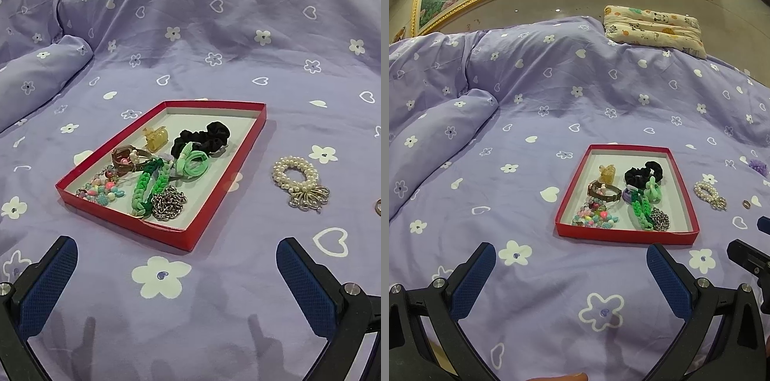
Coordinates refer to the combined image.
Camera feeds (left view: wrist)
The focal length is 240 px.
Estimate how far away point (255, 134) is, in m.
0.33
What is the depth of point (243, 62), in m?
0.52
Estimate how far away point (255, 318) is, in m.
0.13
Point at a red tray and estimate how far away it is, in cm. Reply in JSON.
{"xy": [127, 221], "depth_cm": 22.4}
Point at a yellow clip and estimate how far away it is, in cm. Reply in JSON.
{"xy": [156, 138], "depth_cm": 36.7}
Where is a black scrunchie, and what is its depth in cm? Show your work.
Position in the image: (203, 135)
Edges: (170, 150), (229, 133)
Span in the image = √((229 − 170)² + (150 − 133)²) = 61 px
True span ≈ 8.6 cm
Depth = focal length × true span ÷ span in the image = 240 × 8.6 ÷ 61 = 33.8 cm
